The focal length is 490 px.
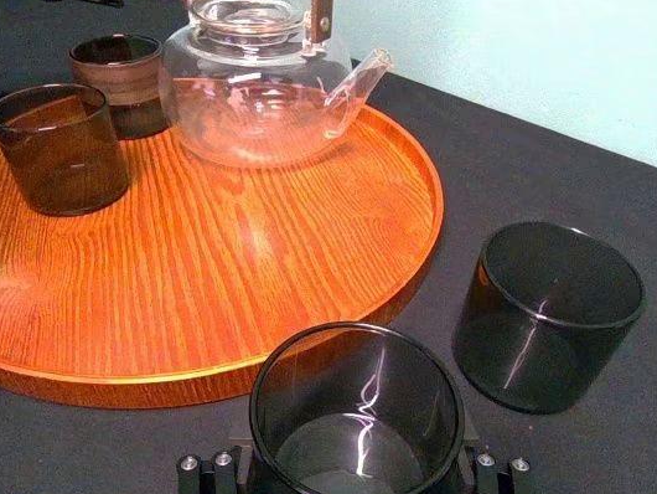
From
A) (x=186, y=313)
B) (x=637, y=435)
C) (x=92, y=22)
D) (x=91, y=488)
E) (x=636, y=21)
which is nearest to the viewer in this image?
(x=91, y=488)

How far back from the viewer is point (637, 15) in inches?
14.73

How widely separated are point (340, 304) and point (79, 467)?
13.8 centimetres

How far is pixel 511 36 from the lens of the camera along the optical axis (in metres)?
0.446

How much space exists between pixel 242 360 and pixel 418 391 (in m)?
0.076

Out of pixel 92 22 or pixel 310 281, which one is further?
pixel 92 22

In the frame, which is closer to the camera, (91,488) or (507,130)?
(91,488)

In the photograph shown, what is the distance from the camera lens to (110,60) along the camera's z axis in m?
0.402

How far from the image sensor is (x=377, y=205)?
0.330 m

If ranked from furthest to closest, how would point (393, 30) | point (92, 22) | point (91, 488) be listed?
point (92, 22), point (393, 30), point (91, 488)

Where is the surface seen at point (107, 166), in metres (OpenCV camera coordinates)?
(-0.140, -0.050, 0.311)

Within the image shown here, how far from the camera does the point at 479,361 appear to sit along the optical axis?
216 mm

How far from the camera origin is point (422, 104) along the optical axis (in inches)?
18.85

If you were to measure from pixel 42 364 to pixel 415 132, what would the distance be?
333mm

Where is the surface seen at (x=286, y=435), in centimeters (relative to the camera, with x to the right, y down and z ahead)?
(-1.6, 7.2, 18.3)

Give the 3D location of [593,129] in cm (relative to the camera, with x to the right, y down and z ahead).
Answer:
(23.5, -10.4, 43.4)

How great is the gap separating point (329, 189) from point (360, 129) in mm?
96

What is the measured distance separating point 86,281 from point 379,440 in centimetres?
18.1

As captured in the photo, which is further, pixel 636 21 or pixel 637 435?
pixel 636 21

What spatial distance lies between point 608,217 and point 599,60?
0.498 feet

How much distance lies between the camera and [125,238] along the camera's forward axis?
0.970ft

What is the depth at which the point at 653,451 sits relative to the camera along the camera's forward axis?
0.658 ft

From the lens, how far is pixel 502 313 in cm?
19.4
